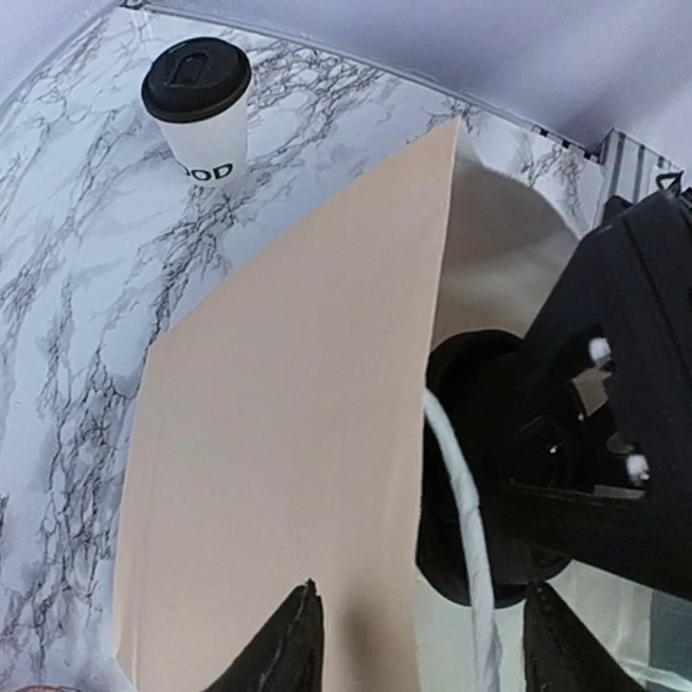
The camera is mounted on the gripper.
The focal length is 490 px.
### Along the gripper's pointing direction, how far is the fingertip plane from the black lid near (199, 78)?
Around 0.293 m.

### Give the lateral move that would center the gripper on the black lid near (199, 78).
0.165 m left.

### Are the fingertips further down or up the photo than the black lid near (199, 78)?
Down.

